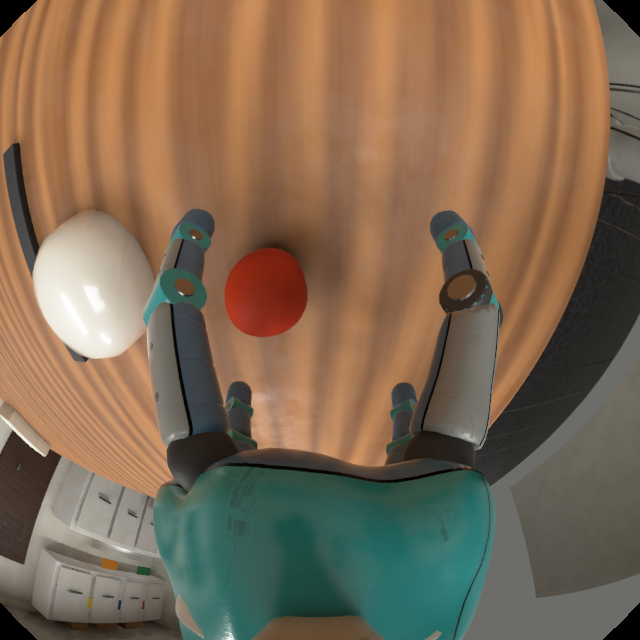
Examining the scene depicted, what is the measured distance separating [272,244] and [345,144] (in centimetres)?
8.0

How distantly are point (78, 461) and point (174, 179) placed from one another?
1392mm

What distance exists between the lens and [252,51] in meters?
0.088

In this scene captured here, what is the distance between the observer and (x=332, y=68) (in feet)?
0.320

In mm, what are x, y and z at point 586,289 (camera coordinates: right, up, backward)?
(1837, 210, -1078)

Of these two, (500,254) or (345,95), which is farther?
(500,254)

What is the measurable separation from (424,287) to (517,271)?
0.296 feet

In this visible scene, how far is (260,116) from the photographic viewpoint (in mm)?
116

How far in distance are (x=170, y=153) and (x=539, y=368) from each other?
2.368 metres

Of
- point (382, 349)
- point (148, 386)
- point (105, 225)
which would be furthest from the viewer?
point (148, 386)

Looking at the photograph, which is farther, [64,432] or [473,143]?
[64,432]

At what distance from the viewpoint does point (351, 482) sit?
0.030 m

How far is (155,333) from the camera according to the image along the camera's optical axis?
2.02 inches

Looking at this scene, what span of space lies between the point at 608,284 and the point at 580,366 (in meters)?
0.948

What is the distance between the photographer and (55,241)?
0.109 metres

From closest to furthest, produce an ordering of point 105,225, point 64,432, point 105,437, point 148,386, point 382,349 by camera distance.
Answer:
point 105,225
point 382,349
point 148,386
point 105,437
point 64,432

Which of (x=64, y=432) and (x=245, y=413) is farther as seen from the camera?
(x=64, y=432)

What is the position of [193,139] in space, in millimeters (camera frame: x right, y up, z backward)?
(-80, 114, -120)

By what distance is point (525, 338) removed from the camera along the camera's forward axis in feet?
0.699

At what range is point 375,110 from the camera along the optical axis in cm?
11.3

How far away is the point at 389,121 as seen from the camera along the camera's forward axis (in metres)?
0.117

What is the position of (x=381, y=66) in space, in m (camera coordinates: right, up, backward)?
(0.036, 0.148, -0.095)

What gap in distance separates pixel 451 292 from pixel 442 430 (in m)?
0.036
